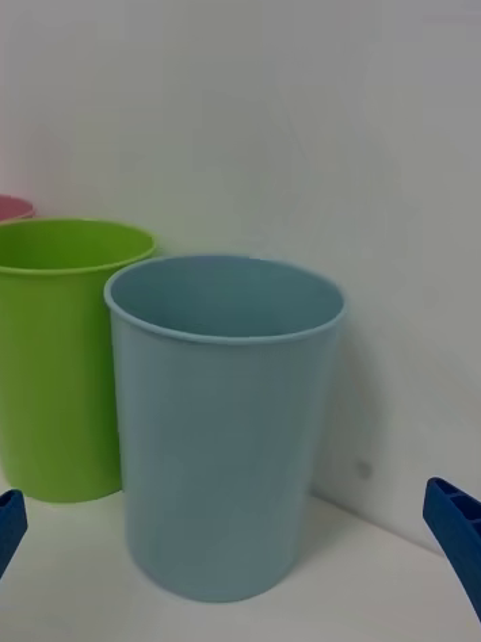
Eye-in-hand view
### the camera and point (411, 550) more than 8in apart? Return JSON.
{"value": true}

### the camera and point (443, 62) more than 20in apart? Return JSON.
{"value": false}

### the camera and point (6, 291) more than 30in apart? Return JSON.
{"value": false}

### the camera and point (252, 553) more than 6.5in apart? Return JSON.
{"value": true}

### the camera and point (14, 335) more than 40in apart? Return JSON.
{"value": false}

